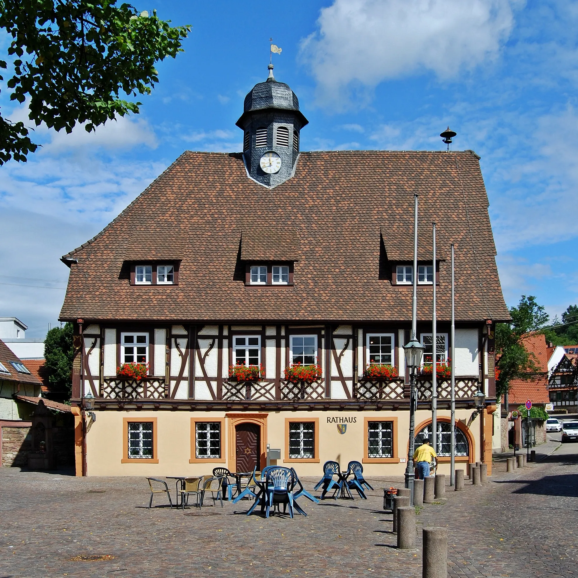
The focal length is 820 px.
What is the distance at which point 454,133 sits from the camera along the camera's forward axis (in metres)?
34.2

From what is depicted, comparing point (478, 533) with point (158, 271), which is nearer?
point (478, 533)

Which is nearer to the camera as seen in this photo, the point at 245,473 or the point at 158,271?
the point at 245,473

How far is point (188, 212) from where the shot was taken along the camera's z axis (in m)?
31.0

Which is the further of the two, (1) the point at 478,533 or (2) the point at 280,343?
(2) the point at 280,343

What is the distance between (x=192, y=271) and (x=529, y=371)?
25393mm

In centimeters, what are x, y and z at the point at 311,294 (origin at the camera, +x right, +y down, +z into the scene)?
(81, 20, 2884)

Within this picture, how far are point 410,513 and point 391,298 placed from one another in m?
16.3

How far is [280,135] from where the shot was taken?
32.7 m

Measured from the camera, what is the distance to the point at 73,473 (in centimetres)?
2912

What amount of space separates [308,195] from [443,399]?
9.46 metres

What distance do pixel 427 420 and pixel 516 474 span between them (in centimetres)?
394

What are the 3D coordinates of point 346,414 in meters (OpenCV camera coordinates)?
(1.99, 4.33, 28.20)

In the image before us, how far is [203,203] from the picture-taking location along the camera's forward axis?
31.3 m

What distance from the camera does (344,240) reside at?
3058 cm

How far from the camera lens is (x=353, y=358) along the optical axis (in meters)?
28.5

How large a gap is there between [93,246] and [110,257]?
903 millimetres

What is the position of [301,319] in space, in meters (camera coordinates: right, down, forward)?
(0.43, 1.04, 27.94)

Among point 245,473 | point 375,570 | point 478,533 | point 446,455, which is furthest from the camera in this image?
point 446,455

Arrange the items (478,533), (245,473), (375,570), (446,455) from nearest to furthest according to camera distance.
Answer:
1. (375,570)
2. (478,533)
3. (245,473)
4. (446,455)

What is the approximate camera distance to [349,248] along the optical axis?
30.3 meters

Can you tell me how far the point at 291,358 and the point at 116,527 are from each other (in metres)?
13.6

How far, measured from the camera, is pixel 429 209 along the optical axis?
3139 cm
